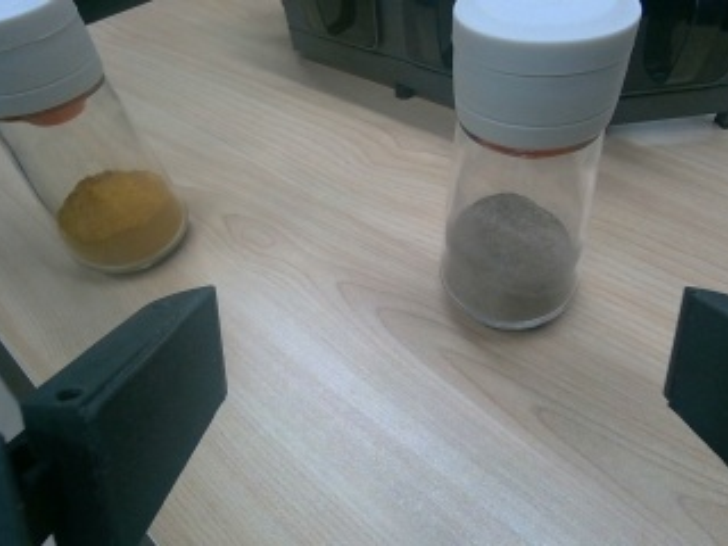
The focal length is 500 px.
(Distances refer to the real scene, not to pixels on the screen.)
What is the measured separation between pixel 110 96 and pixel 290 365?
5.73 inches

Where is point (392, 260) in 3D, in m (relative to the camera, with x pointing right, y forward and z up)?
(0.016, 0.266, 0.007)

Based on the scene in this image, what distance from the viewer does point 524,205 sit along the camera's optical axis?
0.176 meters

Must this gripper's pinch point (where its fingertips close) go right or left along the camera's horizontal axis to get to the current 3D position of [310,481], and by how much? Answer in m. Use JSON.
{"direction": "left", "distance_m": 0.037}

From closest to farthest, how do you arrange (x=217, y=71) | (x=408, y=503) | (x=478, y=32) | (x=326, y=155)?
(x=478, y=32), (x=408, y=503), (x=326, y=155), (x=217, y=71)

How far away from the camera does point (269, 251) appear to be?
0.283 m

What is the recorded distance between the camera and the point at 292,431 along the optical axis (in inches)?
8.11

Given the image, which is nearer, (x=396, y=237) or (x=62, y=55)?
(x=62, y=55)

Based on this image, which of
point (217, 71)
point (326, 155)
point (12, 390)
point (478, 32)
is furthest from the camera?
point (217, 71)

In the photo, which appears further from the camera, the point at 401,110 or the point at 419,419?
the point at 401,110

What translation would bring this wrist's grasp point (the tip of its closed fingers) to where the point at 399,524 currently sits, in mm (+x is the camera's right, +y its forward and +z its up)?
(-4, 65, -83)

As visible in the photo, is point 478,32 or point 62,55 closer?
point 478,32

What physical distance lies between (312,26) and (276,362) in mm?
306

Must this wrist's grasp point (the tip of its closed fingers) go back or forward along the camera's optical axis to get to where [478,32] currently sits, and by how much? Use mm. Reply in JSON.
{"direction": "forward", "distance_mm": 29}

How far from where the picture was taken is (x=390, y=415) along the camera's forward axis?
0.204 metres

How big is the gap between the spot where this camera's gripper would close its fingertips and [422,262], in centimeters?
15.3

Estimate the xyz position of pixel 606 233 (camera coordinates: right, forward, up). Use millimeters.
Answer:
(132, 261, 22)

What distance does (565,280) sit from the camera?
8.18 inches

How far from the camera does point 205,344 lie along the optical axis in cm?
8.6

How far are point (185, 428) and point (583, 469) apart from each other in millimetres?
157

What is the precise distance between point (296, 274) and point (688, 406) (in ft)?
0.669

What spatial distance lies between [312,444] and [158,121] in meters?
0.311

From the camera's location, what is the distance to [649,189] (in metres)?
0.280

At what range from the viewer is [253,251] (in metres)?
0.284

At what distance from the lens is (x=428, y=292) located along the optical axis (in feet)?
0.813

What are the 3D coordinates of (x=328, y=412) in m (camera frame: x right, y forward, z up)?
(-0.014, 0.209, -0.059)

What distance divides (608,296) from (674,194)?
0.095m
